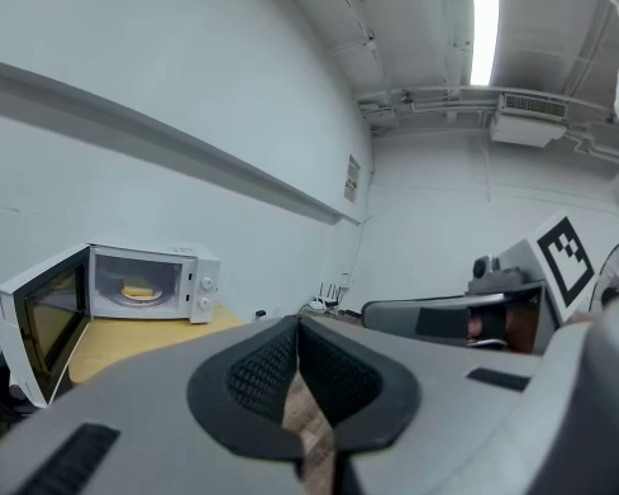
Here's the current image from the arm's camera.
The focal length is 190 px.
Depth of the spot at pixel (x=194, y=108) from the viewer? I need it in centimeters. 66.8 centimeters
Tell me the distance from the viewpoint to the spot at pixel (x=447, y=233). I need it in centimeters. 233.5 centimeters
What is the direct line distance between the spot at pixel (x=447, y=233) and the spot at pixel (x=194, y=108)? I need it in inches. 118.2 inches
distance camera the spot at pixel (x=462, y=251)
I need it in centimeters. 221.9 centimeters
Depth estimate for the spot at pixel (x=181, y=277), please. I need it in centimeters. 58.0 centimeters
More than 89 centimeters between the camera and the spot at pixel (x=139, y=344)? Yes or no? no
